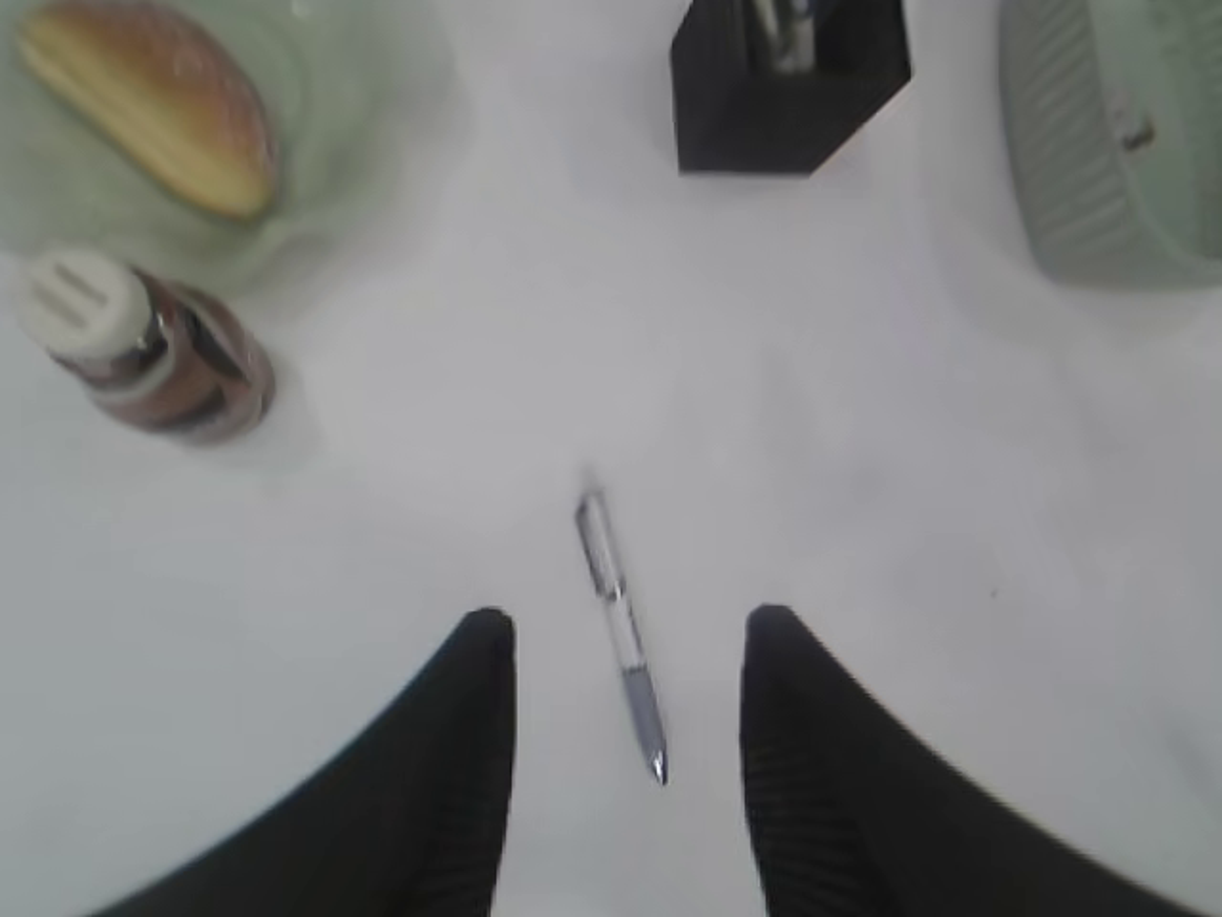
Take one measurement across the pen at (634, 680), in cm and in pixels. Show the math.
Physical size ≈ 13.8 cm
Opposite edges: (584, 488), (662, 784)
Size in pixels = sqrt((662 - 584)^2 + (784 - 488)^2) = 306 px
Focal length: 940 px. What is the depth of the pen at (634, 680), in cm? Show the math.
Depth = focal length * physical size / size in pixels = 940 * 13.8 / 306 = 42.4 cm
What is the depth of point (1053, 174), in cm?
46.4
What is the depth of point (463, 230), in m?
0.448
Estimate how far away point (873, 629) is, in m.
0.462
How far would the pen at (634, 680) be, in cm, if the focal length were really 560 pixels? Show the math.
Depth = focal length * physical size / size in pixels = 560 * 13.8 / 306 = 25.3 cm
